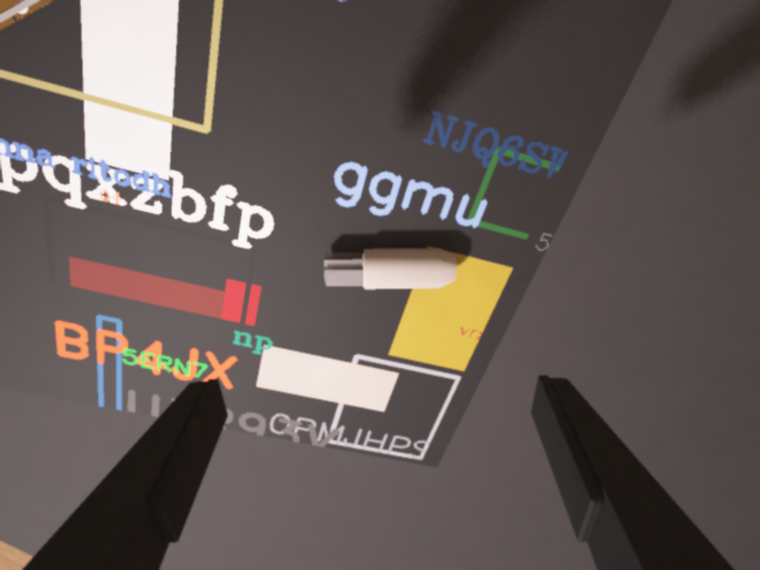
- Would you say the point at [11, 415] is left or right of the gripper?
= left
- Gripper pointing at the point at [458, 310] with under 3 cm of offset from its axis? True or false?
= false
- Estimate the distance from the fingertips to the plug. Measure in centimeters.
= 6.8
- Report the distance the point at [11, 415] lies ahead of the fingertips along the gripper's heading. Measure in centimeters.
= 7.5
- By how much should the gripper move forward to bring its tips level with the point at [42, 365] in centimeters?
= 7.5
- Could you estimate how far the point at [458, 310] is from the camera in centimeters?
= 19.7
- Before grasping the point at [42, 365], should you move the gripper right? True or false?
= false
